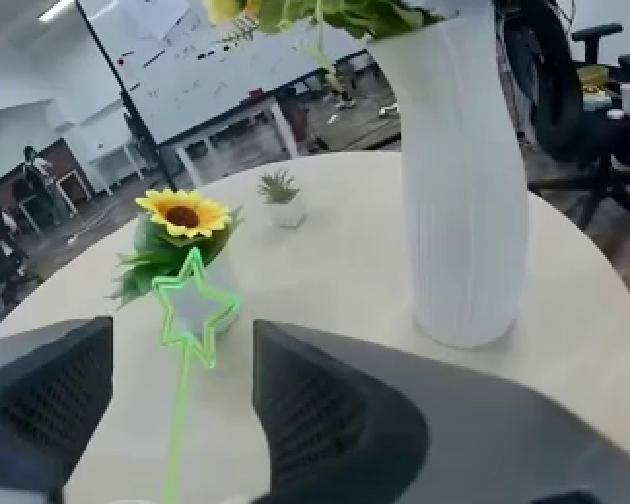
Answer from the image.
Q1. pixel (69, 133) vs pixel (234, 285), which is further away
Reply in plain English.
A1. Pixel (69, 133), I'd say.

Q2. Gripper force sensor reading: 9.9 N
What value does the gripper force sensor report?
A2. The gripper force sensor reports 9.9 N.

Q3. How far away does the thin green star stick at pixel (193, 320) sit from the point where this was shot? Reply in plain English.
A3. Depth: 0.303 m.

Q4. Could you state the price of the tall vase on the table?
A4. The price of the vase cannot be determined from the photo.

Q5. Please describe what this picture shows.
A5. The picture shows a round, light-colored table holding a tall white vase, a potted sunflower and a small potted plant, with a green star-shaped stick between dark gripper jaws in the foreground and a whiteboard in the room behind.

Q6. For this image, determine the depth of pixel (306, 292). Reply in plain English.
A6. I'd say 0.360 m.

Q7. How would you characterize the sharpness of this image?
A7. The image is somewhat soft, with fine details in the background appearing blurred.

